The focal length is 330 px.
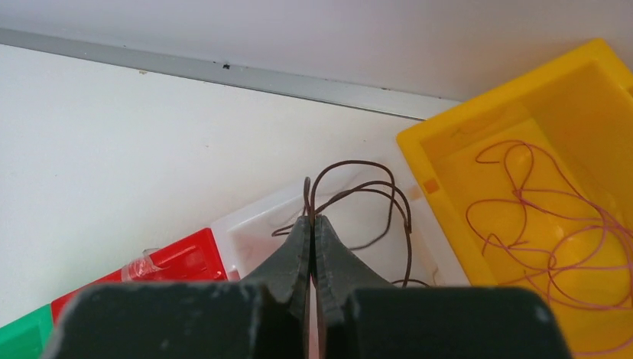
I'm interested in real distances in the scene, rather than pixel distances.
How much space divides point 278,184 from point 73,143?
233 mm

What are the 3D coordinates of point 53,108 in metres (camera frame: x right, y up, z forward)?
(-0.288, 0.078, 0.358)

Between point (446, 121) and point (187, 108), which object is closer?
point (446, 121)

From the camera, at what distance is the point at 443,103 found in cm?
27.2

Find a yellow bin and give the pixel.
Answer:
(465, 135)

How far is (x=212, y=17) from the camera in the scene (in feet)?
0.84

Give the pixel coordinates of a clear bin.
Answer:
(259, 219)

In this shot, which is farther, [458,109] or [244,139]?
[244,139]

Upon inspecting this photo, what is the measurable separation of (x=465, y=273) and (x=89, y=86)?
1.310ft

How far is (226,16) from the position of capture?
24.8 cm

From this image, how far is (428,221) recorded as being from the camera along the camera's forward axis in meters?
0.18

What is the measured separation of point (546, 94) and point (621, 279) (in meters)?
0.13

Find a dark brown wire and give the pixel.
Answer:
(350, 165)

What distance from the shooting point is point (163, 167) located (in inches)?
12.26

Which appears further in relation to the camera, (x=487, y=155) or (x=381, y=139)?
(x=381, y=139)

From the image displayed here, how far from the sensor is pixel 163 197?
305 millimetres

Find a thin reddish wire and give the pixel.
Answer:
[505,145]

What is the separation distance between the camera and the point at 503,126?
0.23 m

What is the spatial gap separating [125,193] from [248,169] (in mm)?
127

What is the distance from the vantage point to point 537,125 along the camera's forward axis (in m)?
0.24

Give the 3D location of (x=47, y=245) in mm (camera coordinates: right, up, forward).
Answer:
(-265, -65, 321)
